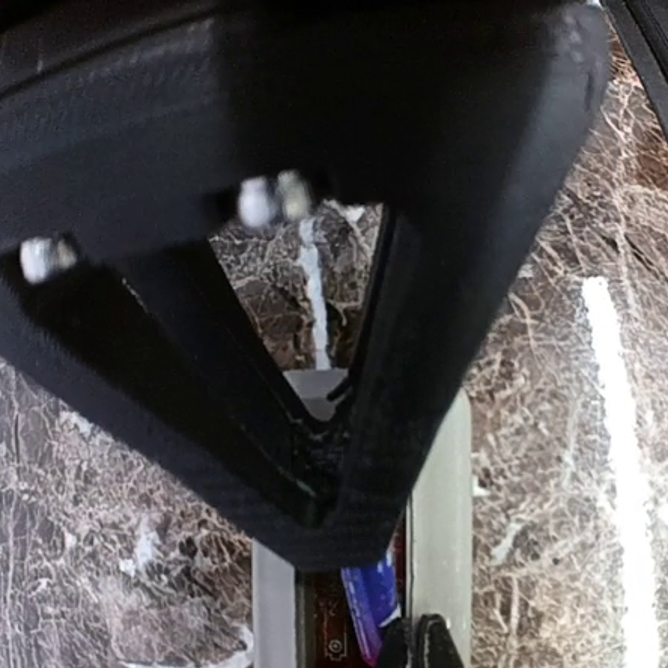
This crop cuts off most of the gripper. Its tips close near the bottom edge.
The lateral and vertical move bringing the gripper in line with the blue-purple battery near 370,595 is 1 centimetre to the left and 1 centimetre up.
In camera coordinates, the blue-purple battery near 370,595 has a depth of 9 centimetres.
